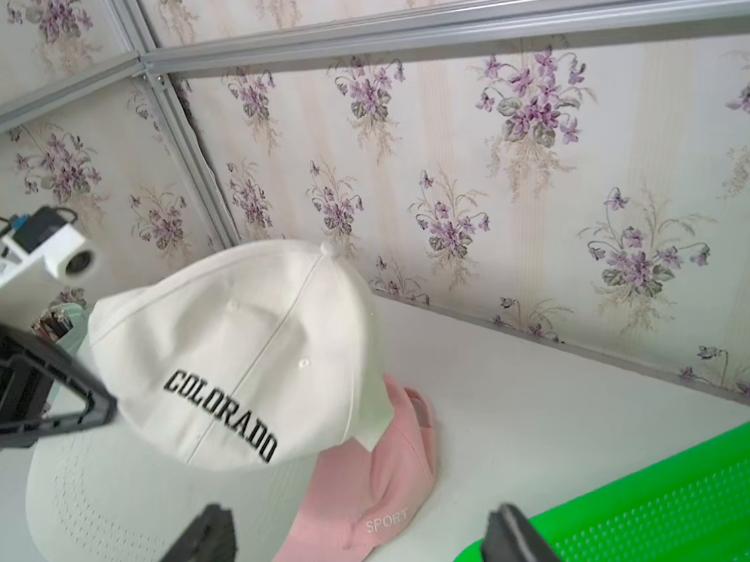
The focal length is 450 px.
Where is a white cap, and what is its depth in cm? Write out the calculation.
Location: (237, 354)
Edges: (91, 317), (300, 502)
Apparent size = √((300 - 91)² + (502 - 317)²) = 279 px
Real size ≈ 17.9 cm
Depth = focal length · real size / apparent size = 450 · 17.9 / 279 = 28.9 cm
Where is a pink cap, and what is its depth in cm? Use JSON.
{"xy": [370, 489], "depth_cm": 43.5}
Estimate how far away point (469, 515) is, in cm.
45.8
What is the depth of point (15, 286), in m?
0.287
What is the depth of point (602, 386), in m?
0.532
